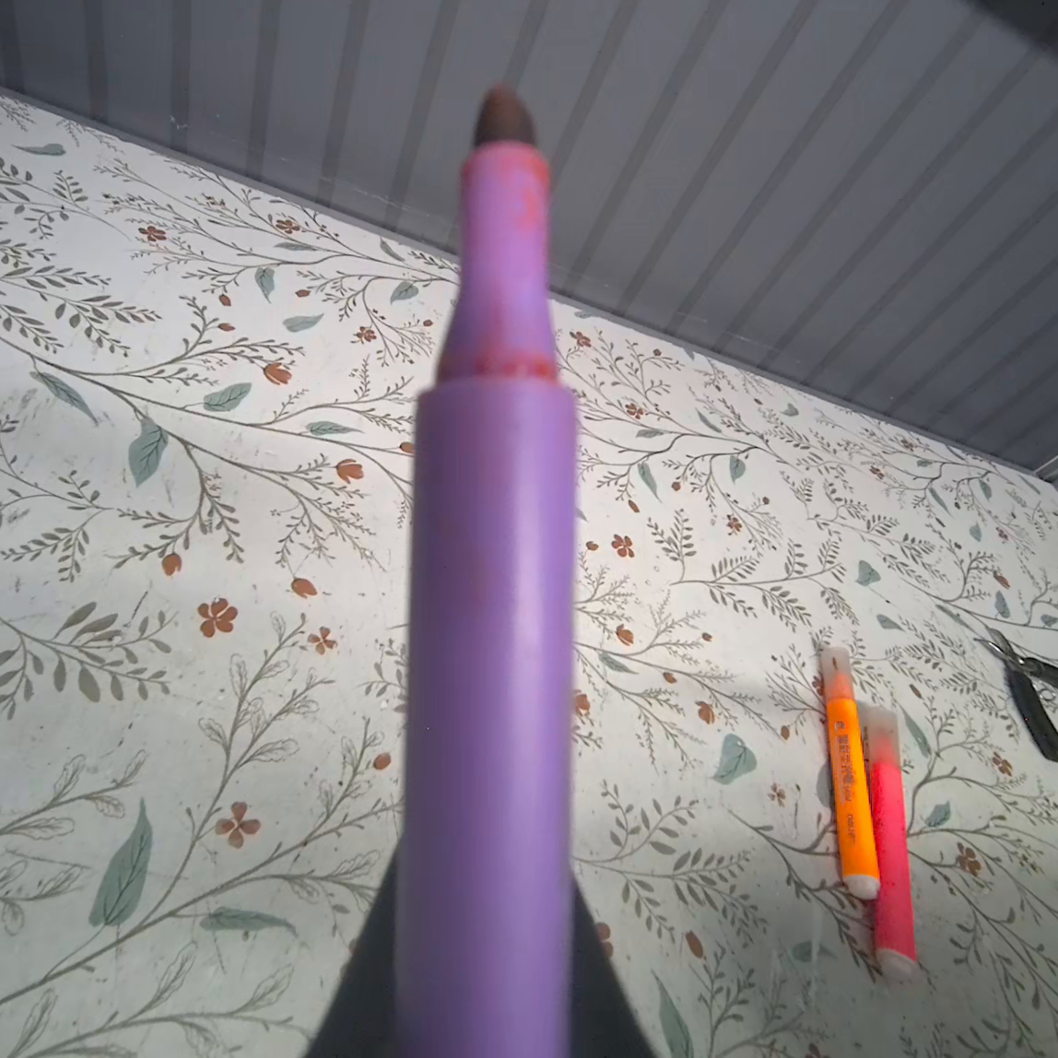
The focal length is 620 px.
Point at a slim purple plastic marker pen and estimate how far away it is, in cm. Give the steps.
Location: (481, 952)
Edge pixels: (412, 572), (572, 576)
Span in pixels = sqrt((572 - 412)**2 + (576 - 572)**2) = 160 px
True span ~ 1.3 cm
Distance from the camera = focal length * true span / span in pixels = 620 * 1.3 / 160 = 5.0 cm
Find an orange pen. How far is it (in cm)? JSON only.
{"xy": [837, 664], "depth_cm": 37.8}
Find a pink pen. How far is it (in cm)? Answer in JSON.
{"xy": [892, 906], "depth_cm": 29.1}
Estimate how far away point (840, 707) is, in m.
0.358
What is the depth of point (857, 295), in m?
0.580
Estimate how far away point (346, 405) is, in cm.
36.8
